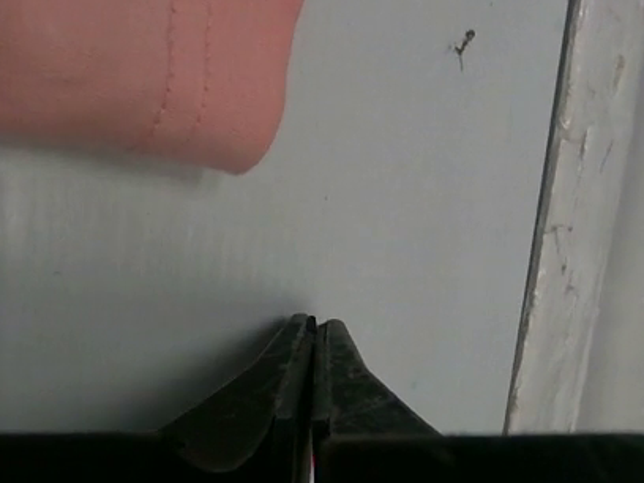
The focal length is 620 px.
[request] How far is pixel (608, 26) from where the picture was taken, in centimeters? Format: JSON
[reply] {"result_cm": 25.8}
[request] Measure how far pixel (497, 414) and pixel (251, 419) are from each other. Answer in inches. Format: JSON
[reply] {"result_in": 7.4}
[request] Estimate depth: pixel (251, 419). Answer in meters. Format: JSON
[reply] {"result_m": 0.086}
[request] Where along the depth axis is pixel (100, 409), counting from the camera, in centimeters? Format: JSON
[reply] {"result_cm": 11.2}
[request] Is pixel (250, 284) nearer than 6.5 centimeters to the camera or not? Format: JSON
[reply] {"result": false}
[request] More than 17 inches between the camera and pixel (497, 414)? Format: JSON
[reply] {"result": false}
